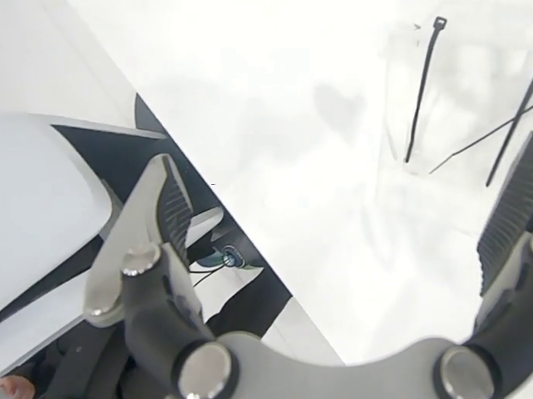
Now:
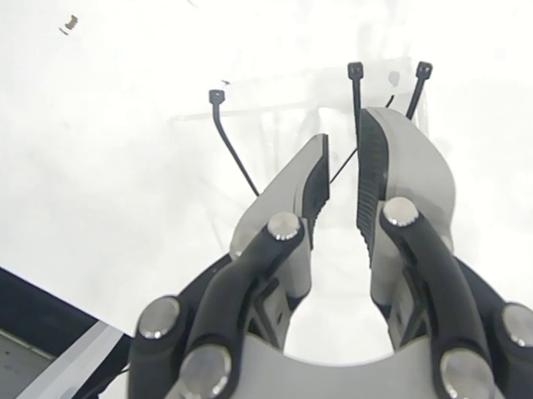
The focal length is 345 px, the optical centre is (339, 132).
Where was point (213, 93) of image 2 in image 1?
[430, 24]
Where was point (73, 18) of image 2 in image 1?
out of view
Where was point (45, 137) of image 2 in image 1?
[250, 41]
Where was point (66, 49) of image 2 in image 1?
out of view
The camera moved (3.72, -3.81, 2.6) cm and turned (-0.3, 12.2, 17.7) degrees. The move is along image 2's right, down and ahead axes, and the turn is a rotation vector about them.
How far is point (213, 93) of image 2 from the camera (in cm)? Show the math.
Same point in image 1: (430, 24)
Lens distortion: small
Without the rotation = (430, 24) rotated by (0.3, -12.2, -17.7) degrees = (320, 13)
Shift in x = 320 - 213 = 107 px
Pixels from centre = 320 - 339 = -19 px
Depth = (focal length * move right - pixels from centre * move ahead) / shift = (345 * 3.72 - (-19) * 2.6) / 107 = (1283.4 - (-49.4)) / 107 = 1332.8 / 107 = 12.5 cm
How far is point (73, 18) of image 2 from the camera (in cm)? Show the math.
Same point in image 1: out of view, so can't triangulate
Estimated depth ~ 15.8 cm
